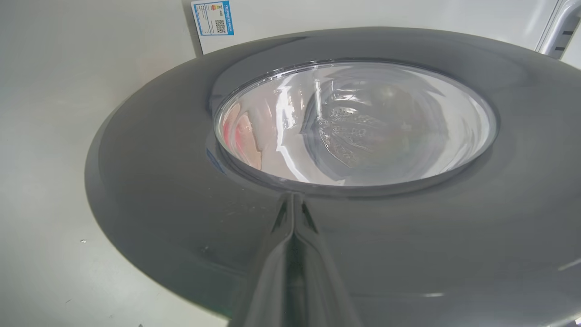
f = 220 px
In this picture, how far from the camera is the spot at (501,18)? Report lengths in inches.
about 12.5 inches
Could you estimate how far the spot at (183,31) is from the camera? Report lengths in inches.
about 20.0 inches
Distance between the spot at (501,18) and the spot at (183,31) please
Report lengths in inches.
about 24.3 inches
